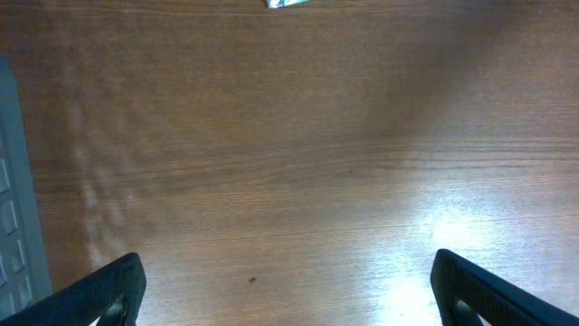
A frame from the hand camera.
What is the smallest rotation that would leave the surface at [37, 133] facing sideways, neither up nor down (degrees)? 90
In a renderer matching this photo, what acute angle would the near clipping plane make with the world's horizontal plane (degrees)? 14
